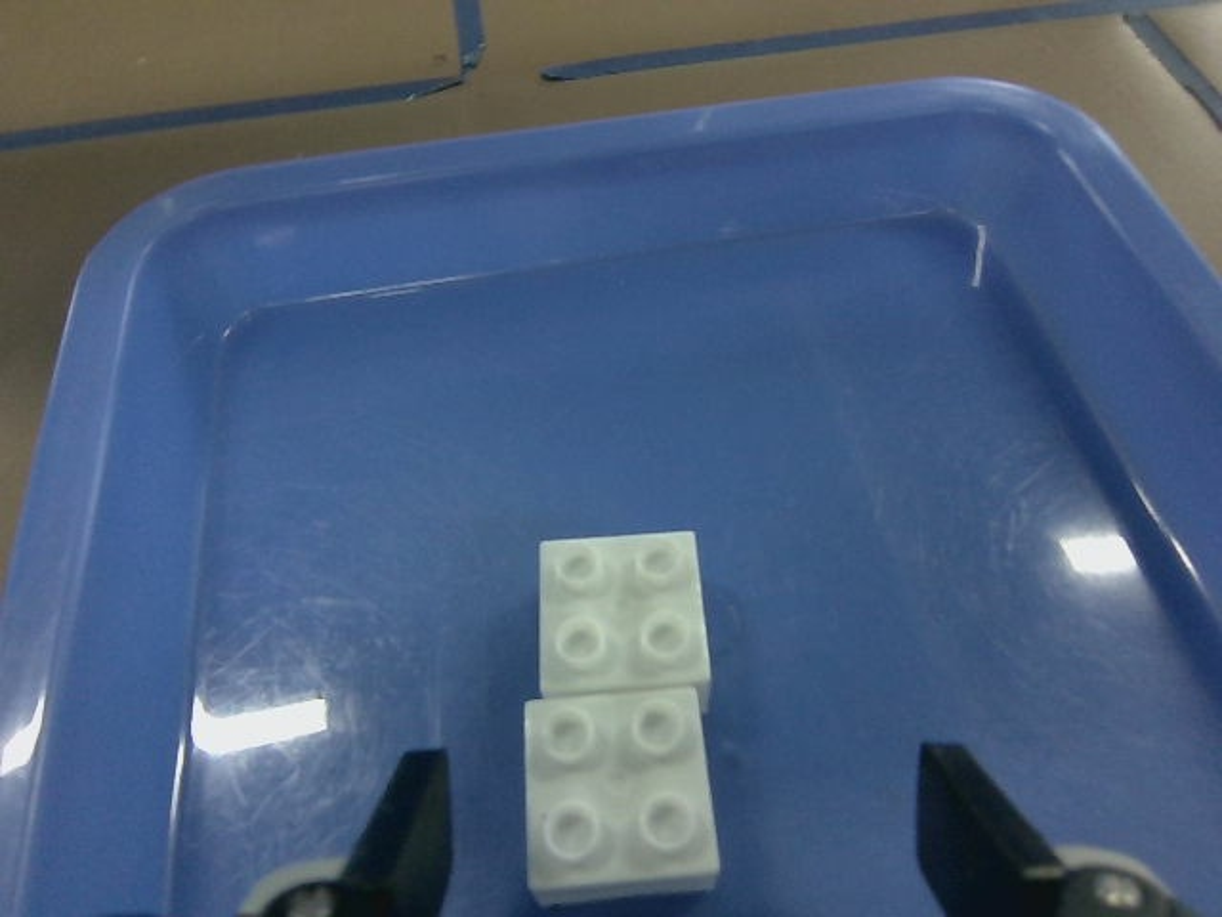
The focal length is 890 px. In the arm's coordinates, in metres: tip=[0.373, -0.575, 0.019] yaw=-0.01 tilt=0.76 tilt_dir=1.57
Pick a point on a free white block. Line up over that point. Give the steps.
Free white block: pixel (621, 826)
Spot straight below the gripper: (680, 778)
Offset right in the picture: about -0.011 m
Offset up in the picture: about -0.008 m
Picture right, in the arm's axes = (cos(yaw), sin(yaw)) = (cos(-0.01), sin(-0.01)) = (1.000, -0.010)
Picture up, in the arm's axes = (-sin(yaw), cos(yaw)) = (0.010, 1.000)
Move = offset right * picture right + offset up * picture up = -0.011 * (1.000, -0.010) + (-0.008) * (0.010, 1.000) = (-0.011, -0.008) m
Goal = tip + move = (0.373, -0.575) + (-0.011, -0.008) = (0.362, -0.583) m
Length of the move = sqrt((-0.011)^2 + (-0.008)^2) = 0.014 m
Lined up already (within 0.02 m)? 0.014 < 0.02, so yes
